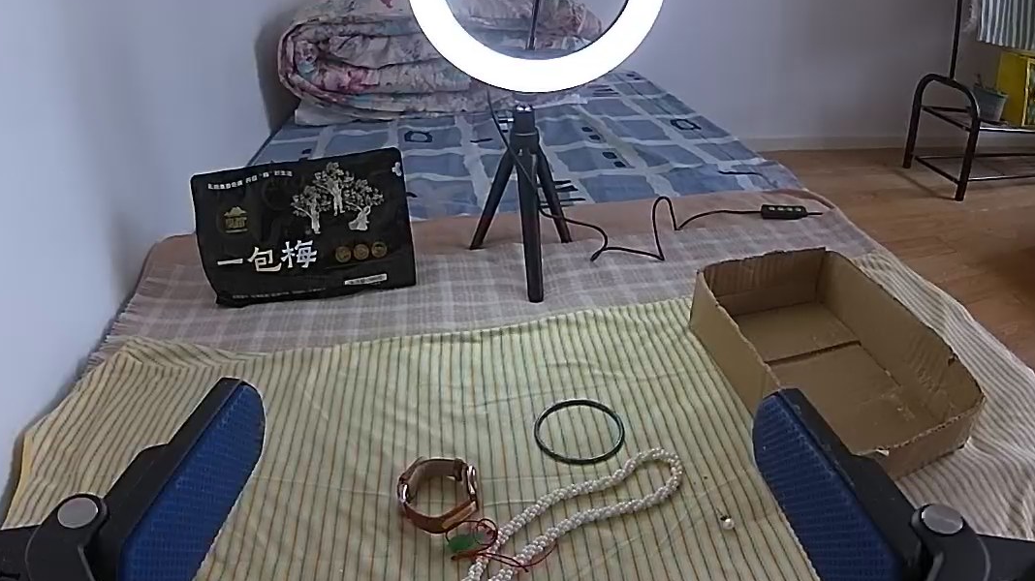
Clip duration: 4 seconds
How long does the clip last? 4 seconds
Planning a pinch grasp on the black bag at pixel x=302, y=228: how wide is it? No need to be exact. Approximately 15 cm
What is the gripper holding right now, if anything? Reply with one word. Nothing
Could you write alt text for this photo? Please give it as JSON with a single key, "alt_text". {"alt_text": "Jewelry and a brown-strapped watch on a striped cloth between two blue gripper pads, with a ring light, a black bag and a cardboard box on the bed."}
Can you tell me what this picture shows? Two blue-padded gripper fingers reach over a bed where a watch, a dark bangle and a white beaded necklace lie on a striped cloth, with a black bag, a lit ring light and an open cardboard box around them.
